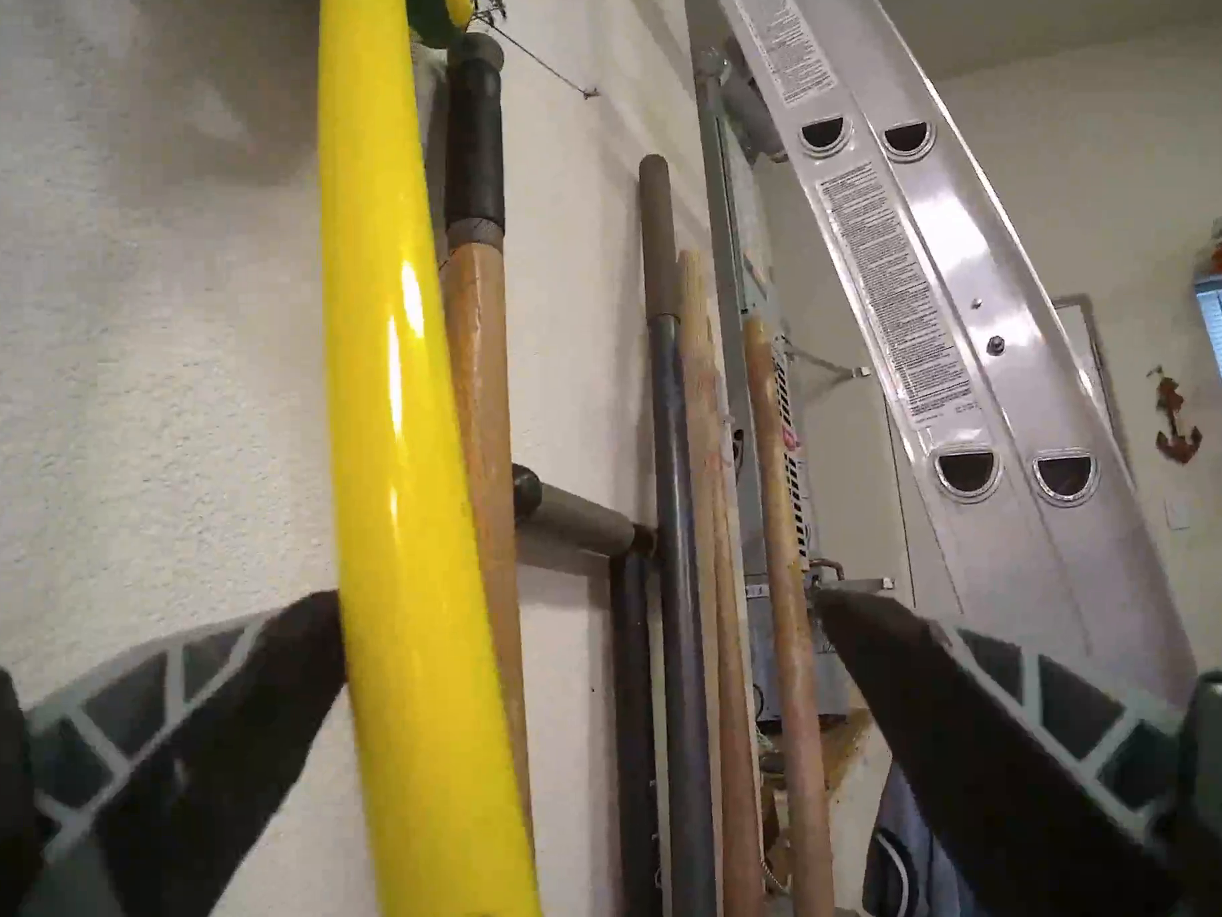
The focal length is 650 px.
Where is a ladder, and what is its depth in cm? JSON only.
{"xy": [1046, 543], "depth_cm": 39.5}
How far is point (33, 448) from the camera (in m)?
0.187
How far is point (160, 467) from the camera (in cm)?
22.8
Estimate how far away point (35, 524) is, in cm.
18.4
